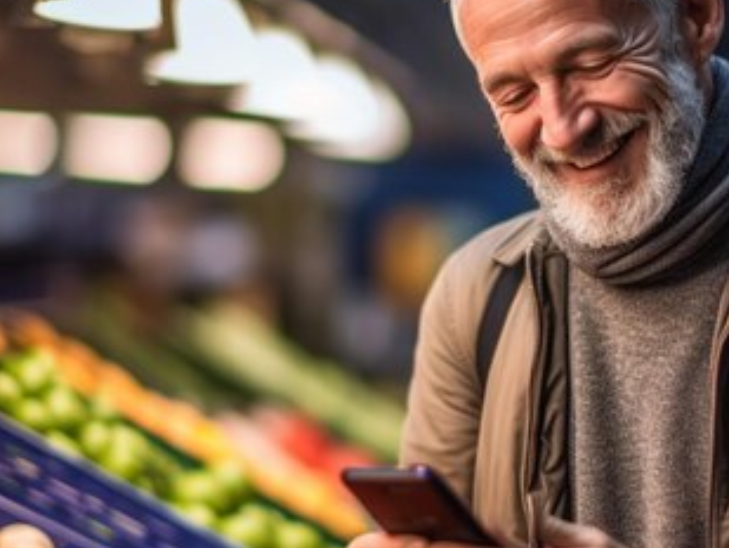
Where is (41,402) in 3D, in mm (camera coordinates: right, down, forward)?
(-883, 353, 4444)

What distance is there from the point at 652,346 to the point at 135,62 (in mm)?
2724

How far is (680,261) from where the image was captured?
232 cm

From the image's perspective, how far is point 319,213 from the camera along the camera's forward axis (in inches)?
510

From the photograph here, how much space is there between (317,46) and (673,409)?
11.6 ft

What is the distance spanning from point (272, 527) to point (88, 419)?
613 mm

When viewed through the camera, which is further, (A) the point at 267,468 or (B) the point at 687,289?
(A) the point at 267,468

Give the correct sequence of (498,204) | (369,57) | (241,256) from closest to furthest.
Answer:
(369,57), (241,256), (498,204)

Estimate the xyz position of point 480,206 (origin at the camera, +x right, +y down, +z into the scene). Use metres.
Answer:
(1.32, -0.77, 18.19)

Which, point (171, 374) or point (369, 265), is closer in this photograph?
point (171, 374)

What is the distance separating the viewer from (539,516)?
7.69 feet

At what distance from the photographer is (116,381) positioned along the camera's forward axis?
5784 mm

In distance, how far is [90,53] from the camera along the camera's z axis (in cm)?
463

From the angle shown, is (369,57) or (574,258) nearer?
(574,258)

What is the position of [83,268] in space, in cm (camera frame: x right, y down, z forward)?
(-163, -3, 946)

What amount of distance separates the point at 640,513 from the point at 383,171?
16.1 m

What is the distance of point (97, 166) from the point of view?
6.98 m

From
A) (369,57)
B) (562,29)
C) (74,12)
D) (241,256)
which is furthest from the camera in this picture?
(241,256)

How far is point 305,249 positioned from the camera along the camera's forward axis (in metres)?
12.4

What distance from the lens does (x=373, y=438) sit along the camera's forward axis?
726 cm

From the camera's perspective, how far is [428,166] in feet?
61.1

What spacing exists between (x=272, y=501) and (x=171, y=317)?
3943 millimetres

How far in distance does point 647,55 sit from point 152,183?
5.19 meters
